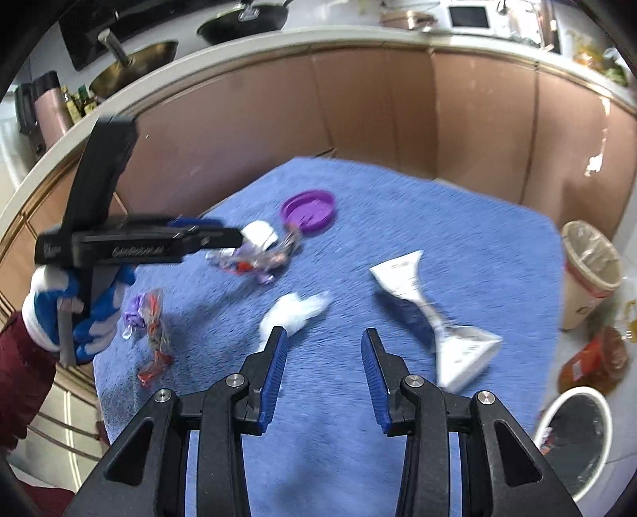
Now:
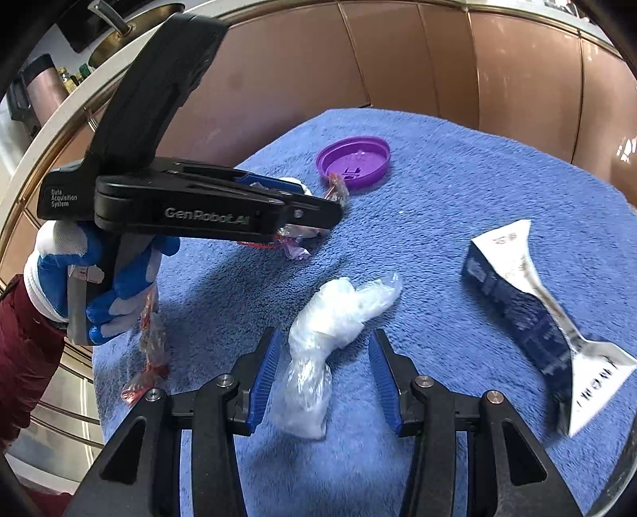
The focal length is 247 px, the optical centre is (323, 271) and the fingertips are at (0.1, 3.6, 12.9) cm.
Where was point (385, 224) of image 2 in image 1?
[326, 258]
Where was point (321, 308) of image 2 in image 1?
[278, 311]
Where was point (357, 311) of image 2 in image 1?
[301, 314]
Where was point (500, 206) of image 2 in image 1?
[414, 241]
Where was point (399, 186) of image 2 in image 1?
[340, 230]
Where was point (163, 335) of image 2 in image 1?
[169, 335]
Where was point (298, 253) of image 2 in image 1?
[266, 279]
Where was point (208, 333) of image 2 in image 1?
[202, 334]
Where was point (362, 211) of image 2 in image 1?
[311, 249]
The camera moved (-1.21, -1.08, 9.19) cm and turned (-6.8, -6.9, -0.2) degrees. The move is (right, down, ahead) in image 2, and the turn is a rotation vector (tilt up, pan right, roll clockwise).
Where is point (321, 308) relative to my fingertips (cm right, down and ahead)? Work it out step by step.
In image 1: (278, 311)
Lens distortion: small
Corrected for the turn = (278, 311) rotated by (6.8, 6.9, 0.2) degrees = (309, 281)
Shift in y = 281 − 308 = -27 px
Pixels from centre = 281 − 271 = 10 px
Depth = (focal length × move down − pixels from centre × move ahead) ÷ shift = (247 × (-1.08) − 10 × 9.19) ÷ (-27) = (-266.76 − 91.9) ÷ (-27) = -358.66 ÷ (-27) = 13.3 cm
Right of the camera = (x − centre x) × depth ÷ focal length = (321 − 323) × 13.3 ÷ 247 = -0.1 cm
Down from the camera = (y − centre y) × depth ÷ focal length = (308 − 271) × 13.3 ÷ 247 = 2.0 cm
From the fingertips = (right, down, depth) − fingertips = (-0.1, 2.0, 13.3) − (0.1, 3.6, 12.9) = (-0.2, -1.6, 0.4) cm
Is that point where the fingertips would close? maybe
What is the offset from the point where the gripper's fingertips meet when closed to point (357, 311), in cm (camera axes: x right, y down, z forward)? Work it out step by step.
In image 1: (301, 314)
Lens distortion: small
Corrected for the turn = (301, 314) rotated by (6.8, 6.9, 0.2) degrees = (331, 284)
Shift in y = 284 − 311 = -27 px
Pixels from centre = 284 − 271 = 13 px
Depth = (focal length × move down − pixels from centre × move ahead) ÷ shift = (247 × (-1.08) − 13 × 9.19) ÷ (-27) = (-266.76 − 119.47) ÷ (-27) = -386.23 ÷ (-27) = 14.3 cm
Right of the camera = (x − centre x) × depth ÷ focal length = (357 − 323) × 14.3 ÷ 247 = 2.0 cm
Down from the camera = (y − centre y) × depth ÷ focal length = (311 − 271) × 14.3 ÷ 247 = 2.3 cm
From the fingertips = (right, down, depth) − fingertips = (2.0, 2.3, 14.3) − (0.1, 3.6, 12.9) = (1.9, -1.3, 1.4) cm
Is that point where the fingertips would close? no
